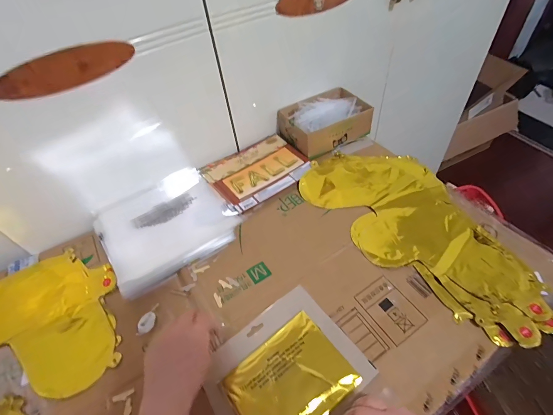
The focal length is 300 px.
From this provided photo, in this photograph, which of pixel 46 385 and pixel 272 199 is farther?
pixel 272 199

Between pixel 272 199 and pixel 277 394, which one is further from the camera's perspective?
pixel 272 199

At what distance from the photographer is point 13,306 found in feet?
1.678

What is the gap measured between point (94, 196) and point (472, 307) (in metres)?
0.687

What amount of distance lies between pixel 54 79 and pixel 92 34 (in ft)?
0.798

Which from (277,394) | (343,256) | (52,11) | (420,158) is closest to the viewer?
(277,394)

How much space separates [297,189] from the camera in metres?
0.632

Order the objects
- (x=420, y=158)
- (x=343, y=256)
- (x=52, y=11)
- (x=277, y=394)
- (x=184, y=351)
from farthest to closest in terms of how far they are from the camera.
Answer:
(x=420, y=158) > (x=52, y=11) > (x=343, y=256) > (x=277, y=394) > (x=184, y=351)

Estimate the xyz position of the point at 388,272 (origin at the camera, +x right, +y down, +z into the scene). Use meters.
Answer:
(0.185, 0.107, 0.495)

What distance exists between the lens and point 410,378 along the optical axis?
0.397m

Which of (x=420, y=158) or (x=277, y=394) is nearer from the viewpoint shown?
(x=277, y=394)

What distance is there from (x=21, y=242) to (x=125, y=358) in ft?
1.020

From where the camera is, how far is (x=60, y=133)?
1.790ft

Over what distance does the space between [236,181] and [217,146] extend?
102mm

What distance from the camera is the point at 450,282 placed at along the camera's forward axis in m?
0.479

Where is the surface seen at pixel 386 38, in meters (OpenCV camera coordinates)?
(0.275, -0.420, 0.761)

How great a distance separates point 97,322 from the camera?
480mm

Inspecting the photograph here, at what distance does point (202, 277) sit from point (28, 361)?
265 millimetres

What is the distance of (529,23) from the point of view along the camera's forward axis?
2.058 m

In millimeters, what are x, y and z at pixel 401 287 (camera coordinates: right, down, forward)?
(200, 128, 478)

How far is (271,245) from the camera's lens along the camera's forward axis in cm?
54.8

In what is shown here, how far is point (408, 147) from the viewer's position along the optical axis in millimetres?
1445

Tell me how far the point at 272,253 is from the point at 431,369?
0.292 m
